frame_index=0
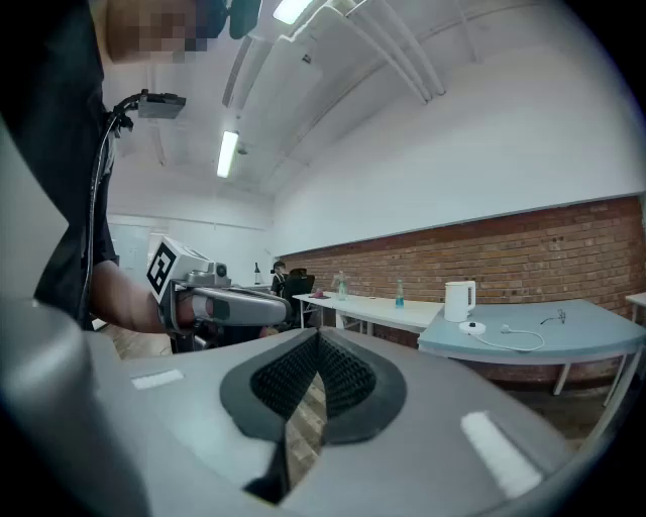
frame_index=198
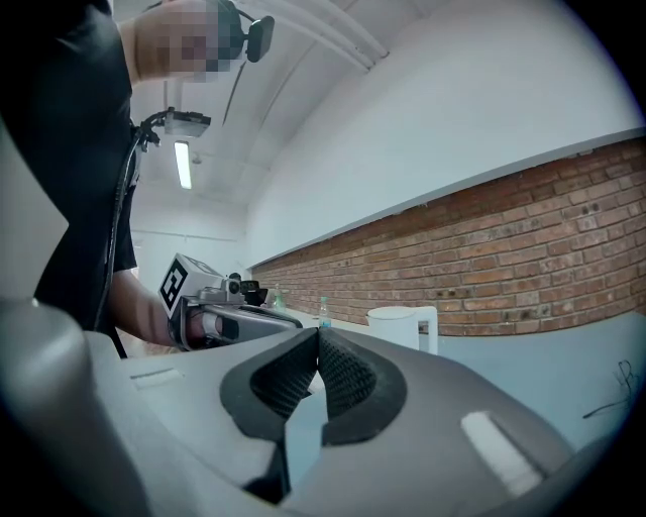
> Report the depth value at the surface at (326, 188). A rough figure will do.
1.1 m
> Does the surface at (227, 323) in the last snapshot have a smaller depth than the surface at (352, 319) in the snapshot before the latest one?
yes
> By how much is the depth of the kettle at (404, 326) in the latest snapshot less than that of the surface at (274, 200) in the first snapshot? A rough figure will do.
3.4 m
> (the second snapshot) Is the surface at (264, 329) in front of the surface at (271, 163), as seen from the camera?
yes
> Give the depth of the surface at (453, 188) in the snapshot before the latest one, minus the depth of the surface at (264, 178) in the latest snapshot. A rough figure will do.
-1.6 m
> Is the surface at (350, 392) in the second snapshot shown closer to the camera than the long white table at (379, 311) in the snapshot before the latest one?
yes
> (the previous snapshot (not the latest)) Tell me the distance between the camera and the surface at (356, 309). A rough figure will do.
1.2 m
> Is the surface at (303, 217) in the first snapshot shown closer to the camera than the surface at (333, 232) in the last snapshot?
no
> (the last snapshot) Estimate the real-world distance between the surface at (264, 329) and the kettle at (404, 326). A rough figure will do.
0.3 m
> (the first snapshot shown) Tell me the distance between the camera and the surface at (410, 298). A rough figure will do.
1.3 m
